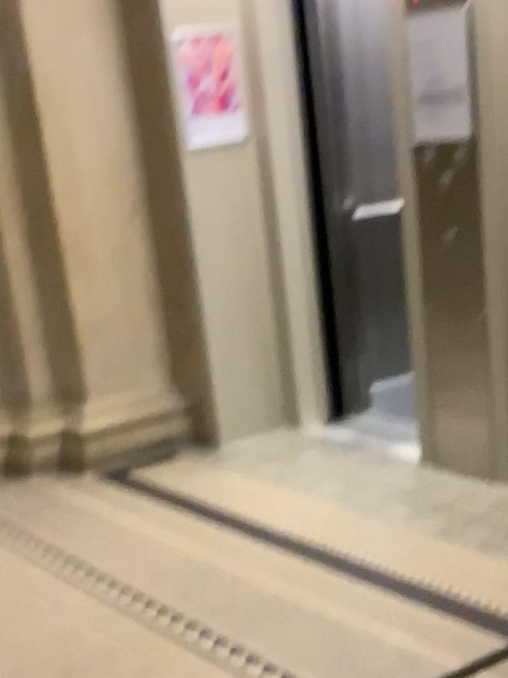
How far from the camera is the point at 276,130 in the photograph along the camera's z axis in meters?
5.09

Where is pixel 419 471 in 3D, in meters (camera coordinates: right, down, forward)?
(0.61, 0.49, 4.34)

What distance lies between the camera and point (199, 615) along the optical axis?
333 centimetres

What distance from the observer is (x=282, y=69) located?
5083 millimetres

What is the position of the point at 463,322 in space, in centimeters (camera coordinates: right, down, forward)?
(79, -6, 445)

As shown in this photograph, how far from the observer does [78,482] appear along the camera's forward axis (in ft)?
15.3

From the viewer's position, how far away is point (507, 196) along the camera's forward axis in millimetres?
4010

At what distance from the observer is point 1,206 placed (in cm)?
504

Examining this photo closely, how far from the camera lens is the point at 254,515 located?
4.07 metres

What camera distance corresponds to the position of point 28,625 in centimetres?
339

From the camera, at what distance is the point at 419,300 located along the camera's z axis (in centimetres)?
455

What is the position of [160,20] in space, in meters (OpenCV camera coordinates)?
(-0.38, -1.30, 5.03)
